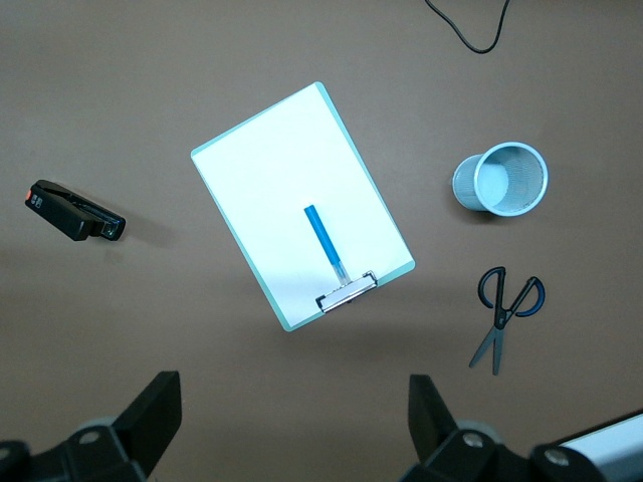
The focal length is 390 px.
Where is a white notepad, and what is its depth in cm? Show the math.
Pixel: (291, 158)
Opposite edges: (237, 242), (368, 173)
Size in pixels = √((368 − 237)² + (242 − 173)²) = 148 px
Real size ≈ 21.9 cm
Distance from the camera = focal length × real size ÷ size in pixels = 390 × 21.9 ÷ 148 = 57.7 cm
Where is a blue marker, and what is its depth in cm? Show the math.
Pixel: (311, 211)
Opposite edges: (308, 206), (346, 284)
Size in pixels = √((346 − 308)² + (284 − 206)²) = 87 px
Real size ≈ 12.9 cm
Distance from the camera = focal length × real size ÷ size in pixels = 390 × 12.9 ÷ 87 = 57.8 cm
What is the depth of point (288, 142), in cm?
57.0
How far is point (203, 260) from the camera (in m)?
0.591
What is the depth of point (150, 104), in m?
0.576
